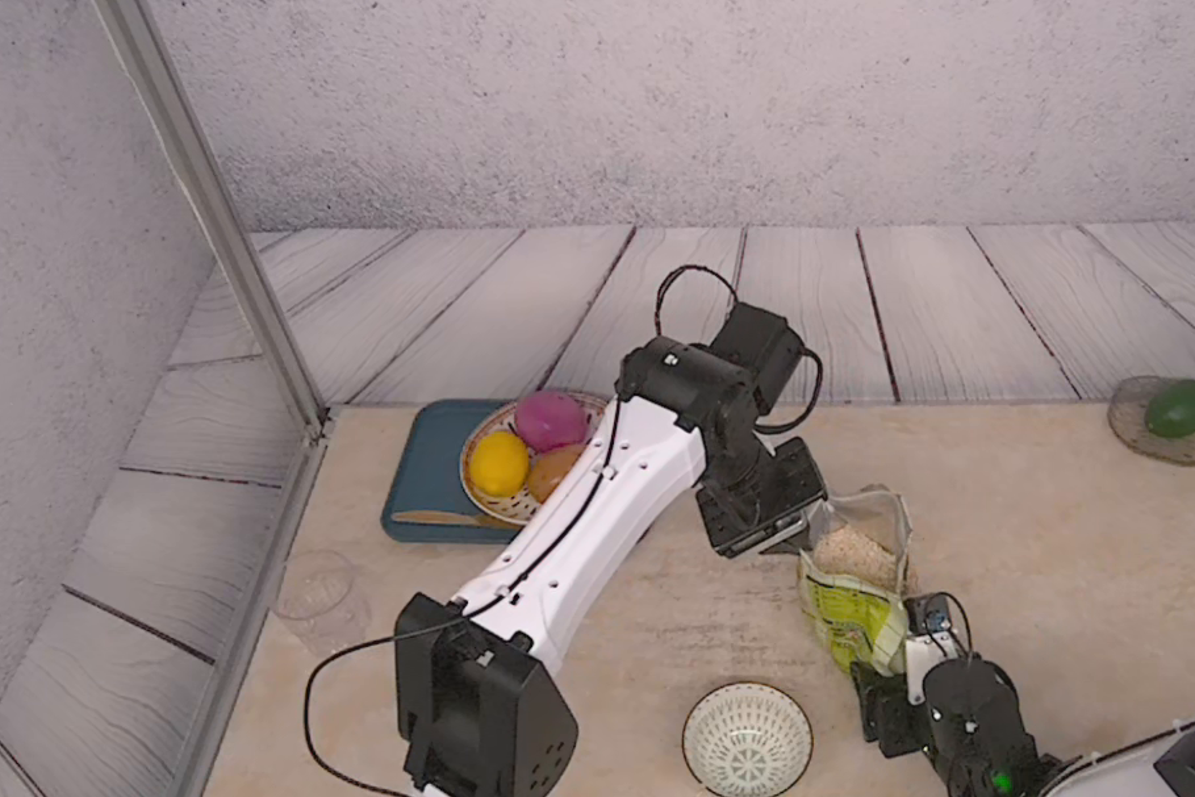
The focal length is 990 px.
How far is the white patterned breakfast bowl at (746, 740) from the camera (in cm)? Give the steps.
True size ≈ 11.8 cm
Endpoints: (701, 786), (792, 695)
Size in pixels = √((792 - 701)² + (786 - 695)²) = 129 px
Depth = focal length × true size / size in pixels = 990 × 11.8 / 129 = 90.6 cm
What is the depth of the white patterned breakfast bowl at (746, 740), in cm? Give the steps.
True size ≈ 12.0 cm
Endpoints: (700, 694), (793, 787)
Size in pixels = √((793 - 700)² + (787 - 694)²) = 132 px
Depth = focal length × true size / size in pixels = 990 × 12.0 / 132 = 90.0 cm
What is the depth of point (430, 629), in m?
0.55
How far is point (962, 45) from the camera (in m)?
0.93
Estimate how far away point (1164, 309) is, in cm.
116.6
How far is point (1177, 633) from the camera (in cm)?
103.3
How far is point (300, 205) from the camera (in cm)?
105.9
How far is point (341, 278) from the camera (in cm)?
113.3
